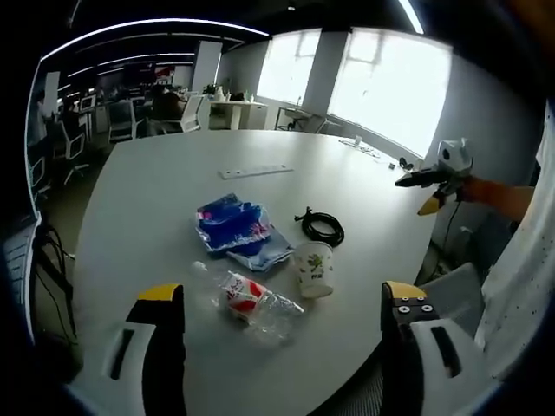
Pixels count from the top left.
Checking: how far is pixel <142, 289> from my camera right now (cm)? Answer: It's roughly 20.8 centimetres from the lens.
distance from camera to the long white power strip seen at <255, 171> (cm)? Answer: Roughly 63.1 centimetres from the viewpoint.
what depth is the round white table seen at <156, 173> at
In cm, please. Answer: 48.4 centimetres from the camera.
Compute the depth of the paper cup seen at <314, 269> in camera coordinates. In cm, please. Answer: I'd say 27.0 centimetres.
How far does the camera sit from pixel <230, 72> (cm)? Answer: The camera is 482.2 centimetres from pixel <230, 72>.
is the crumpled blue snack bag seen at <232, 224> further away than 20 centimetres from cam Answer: yes
